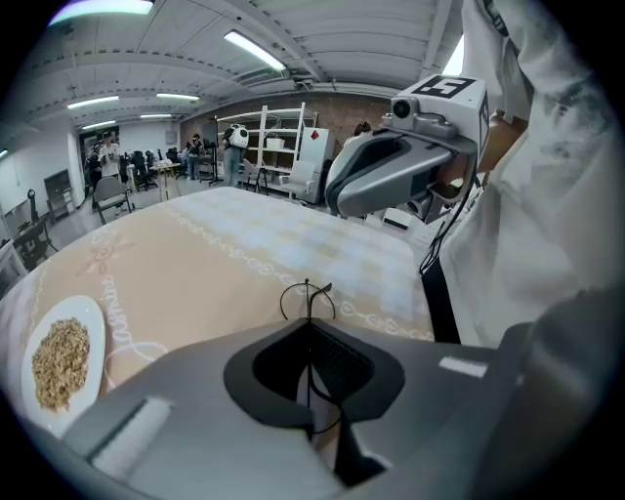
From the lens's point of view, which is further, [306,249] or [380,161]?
[306,249]

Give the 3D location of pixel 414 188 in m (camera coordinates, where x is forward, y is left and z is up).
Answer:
(0.092, -0.080, 0.043)

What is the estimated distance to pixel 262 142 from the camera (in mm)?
2932

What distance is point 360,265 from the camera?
21.2 centimetres

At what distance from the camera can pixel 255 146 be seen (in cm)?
328.6

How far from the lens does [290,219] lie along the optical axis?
309 millimetres

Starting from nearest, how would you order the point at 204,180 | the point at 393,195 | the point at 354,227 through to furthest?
the point at 393,195
the point at 354,227
the point at 204,180

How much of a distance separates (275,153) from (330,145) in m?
1.390

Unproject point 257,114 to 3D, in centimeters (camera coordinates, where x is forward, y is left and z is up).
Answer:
(271.4, 120.8, 317.9)

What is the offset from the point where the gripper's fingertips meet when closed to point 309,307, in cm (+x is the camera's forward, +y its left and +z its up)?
(3.0, 0.6, -0.7)

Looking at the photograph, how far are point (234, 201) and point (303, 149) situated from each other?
2975mm

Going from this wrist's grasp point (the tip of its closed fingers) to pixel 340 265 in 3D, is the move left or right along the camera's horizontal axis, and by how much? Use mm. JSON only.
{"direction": "right", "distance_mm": 39}

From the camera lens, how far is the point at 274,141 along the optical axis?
2803 mm

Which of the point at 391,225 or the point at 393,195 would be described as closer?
the point at 393,195

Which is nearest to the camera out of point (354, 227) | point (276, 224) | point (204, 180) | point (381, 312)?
point (381, 312)

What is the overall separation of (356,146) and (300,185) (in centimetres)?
286.7

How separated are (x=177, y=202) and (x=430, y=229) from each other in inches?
127.78

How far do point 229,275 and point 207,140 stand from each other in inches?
201.18

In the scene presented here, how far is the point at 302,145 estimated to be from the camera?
2637 mm

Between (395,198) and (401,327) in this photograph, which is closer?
(395,198)

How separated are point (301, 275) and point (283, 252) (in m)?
0.051

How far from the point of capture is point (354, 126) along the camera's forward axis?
2.567 metres

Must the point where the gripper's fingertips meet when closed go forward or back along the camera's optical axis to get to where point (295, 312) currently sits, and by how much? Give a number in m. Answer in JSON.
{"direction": "forward", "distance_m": 0.022}

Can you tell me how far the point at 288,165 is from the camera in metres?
3.255

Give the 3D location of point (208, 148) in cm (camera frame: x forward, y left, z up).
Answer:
(333.9, 290.4, 286.8)

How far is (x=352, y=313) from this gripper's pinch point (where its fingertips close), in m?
0.051

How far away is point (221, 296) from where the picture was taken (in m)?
0.129
